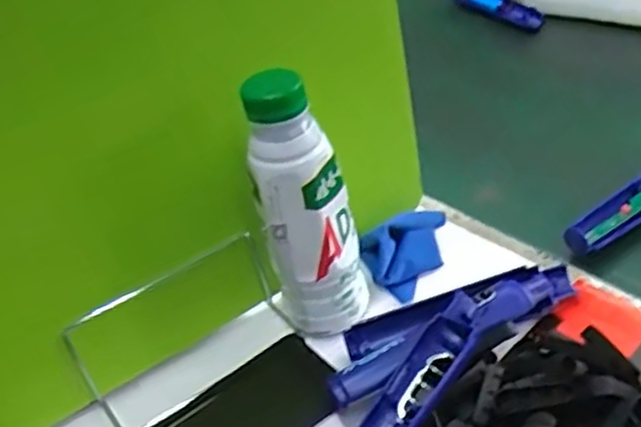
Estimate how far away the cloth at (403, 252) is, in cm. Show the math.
Opposite edges: (404, 213), (404, 304)
True size ≈ 7.6 cm
Size in the image = 304 - 213 = 91 px
Focal length ≈ 710 px
Depth = focal length · true size / size in the image = 710 · 7.6 / 91 = 59.3 cm
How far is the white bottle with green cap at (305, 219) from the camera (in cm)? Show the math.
Opposite edges: (270, 68), (334, 335)
True size ≈ 19.2 cm
Size in the image = √((334 - 270)² + (335 - 68)²) = 275 px
Depth = focal length · true size / size in the image = 710 · 19.2 / 275 = 49.6 cm
